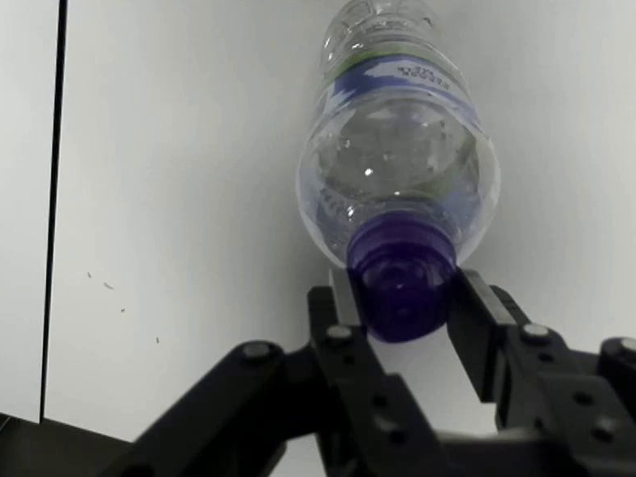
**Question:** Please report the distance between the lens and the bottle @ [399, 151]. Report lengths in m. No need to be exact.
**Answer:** 0.19 metres

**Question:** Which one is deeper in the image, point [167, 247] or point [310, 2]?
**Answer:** point [167, 247]

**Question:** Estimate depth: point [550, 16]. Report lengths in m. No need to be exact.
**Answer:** 0.38 metres

